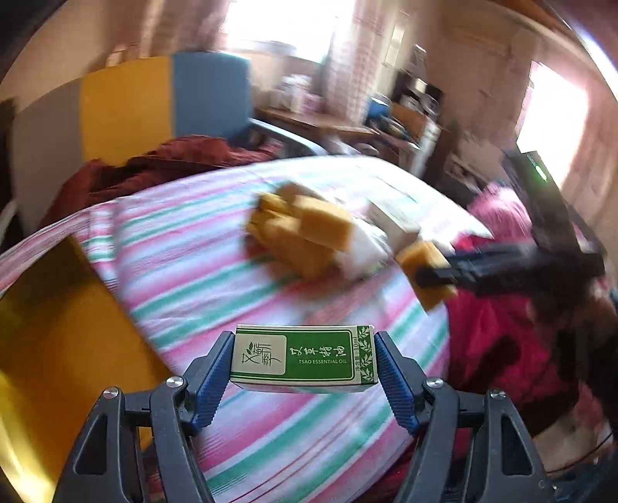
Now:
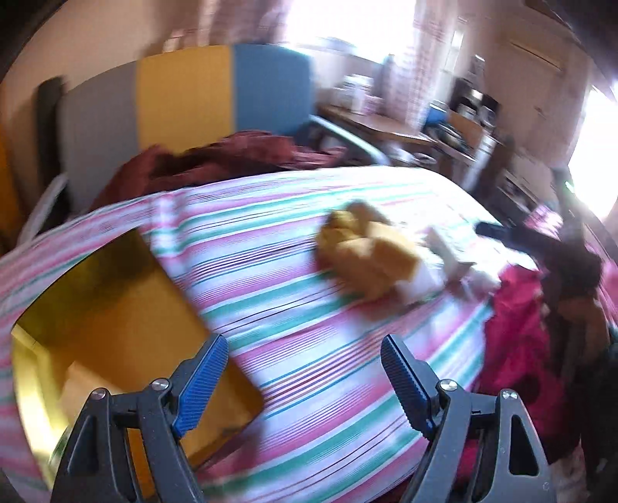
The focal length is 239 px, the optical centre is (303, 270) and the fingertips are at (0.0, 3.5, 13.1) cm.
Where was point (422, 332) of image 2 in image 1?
[373, 307]
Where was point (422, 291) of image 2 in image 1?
[365, 262]
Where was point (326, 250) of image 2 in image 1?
[257, 235]
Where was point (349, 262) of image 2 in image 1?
[282, 243]
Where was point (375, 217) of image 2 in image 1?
[305, 193]
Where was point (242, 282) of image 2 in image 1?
[172, 277]
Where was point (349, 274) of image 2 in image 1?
[283, 255]
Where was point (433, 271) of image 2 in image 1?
[375, 240]
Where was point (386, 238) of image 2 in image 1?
[316, 209]
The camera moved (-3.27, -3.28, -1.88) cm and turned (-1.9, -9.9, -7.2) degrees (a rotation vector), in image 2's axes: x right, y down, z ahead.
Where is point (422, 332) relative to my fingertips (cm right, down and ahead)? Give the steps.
In image 1: (373, 307)
Lens distortion: too large to triangulate
Depth by eye ≈ 27.9 cm
Right of the camera ≈ 15.6 cm
Down from the camera ≈ 8.1 cm
From the fingertips = (right, down, depth) − fingertips = (15.6, 8.1, 27.9) − (0.0, 3.5, 13.1) = (15.6, 4.6, 14.8) cm
Between the fingers? no
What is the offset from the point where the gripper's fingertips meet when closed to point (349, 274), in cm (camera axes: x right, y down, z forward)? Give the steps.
In image 1: (283, 255)
Lens distortion: small
Without the rotation = (283, 255) rotated by (1.9, 9.9, 7.2) degrees = (327, 247)
Shift in y = 247 − 274 = -27 px
Pixels from centre = 247 − 270 = -23 px
Depth = (focal length × move down − pixels from centre × move ahead) / shift = (239 × (-3.28) − (-23) × (-1.88)) / (-27) = (-783.92 − 43.24) / (-27) = -827.16 / (-27) = 30.6 cm
Right of the camera ≈ 6.0 cm
Down from the camera ≈ 0.4 cm
From the fingertips = (right, down, depth) − fingertips = (6.0, 0.4, 30.6) − (0.0, 3.5, 13.1) = (6.0, -3.1, 17.5) cm
Between the fingers? no
